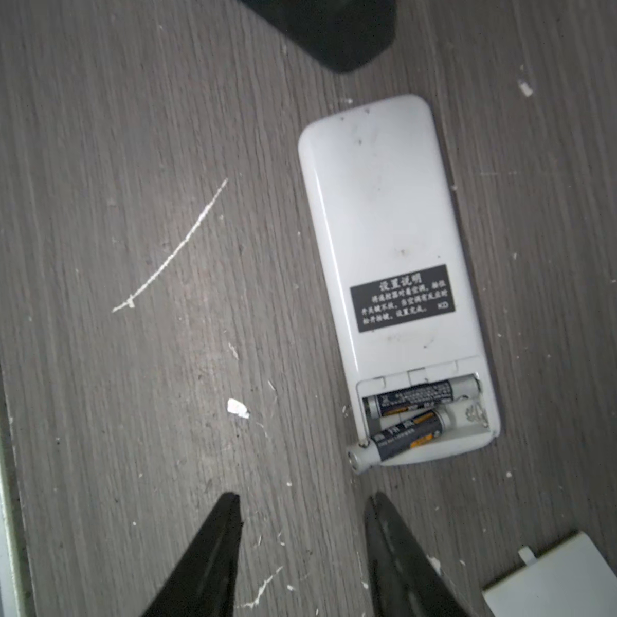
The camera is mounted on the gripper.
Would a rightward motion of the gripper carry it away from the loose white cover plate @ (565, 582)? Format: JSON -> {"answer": false}
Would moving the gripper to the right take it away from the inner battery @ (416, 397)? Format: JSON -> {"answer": false}
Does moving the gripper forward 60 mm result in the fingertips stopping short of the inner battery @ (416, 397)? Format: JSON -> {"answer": false}
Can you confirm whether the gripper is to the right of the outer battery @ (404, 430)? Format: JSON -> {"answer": false}
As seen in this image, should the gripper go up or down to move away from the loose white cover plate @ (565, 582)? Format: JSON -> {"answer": "up"}
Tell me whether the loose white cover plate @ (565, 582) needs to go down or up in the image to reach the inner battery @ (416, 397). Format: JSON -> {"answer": "up"}
